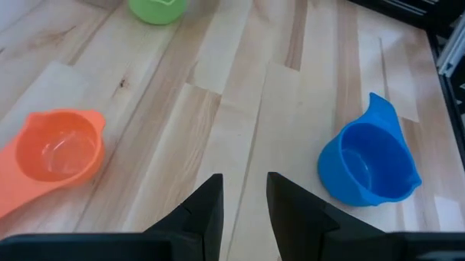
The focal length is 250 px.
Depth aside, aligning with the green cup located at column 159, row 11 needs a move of 8.3 centimetres left and 9.8 centimetres up.
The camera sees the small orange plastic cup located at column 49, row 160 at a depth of 20.0 centimetres.
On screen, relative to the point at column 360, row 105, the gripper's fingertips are lower.
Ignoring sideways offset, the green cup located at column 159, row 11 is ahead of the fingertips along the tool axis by 22.2 centimetres.
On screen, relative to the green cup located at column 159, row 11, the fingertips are lower.
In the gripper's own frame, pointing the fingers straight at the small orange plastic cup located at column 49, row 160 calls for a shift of 15.0 centimetres left and 2.7 centimetres down.
